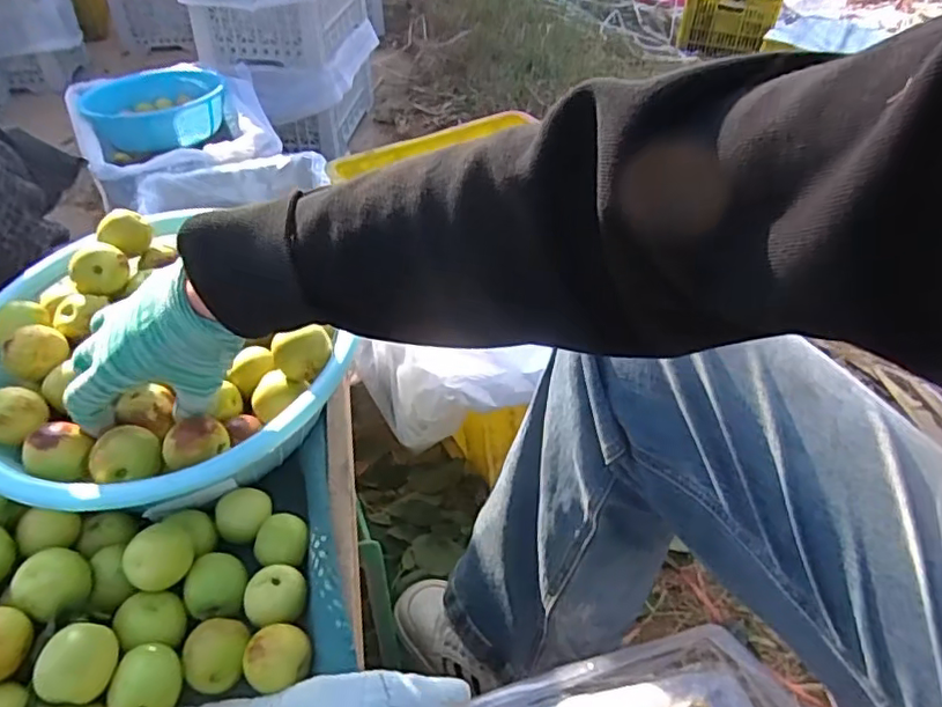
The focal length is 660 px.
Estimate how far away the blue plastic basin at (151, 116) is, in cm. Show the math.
Edges: (79, 113), (224, 86)
Real size ≈ 29.2 cm
Size in the image = √((224 - 79)² + (113 - 86)²) = 147 px
Depth = focal length · real size / size in the image = 660 · 29.2 / 147 = 131.1 cm
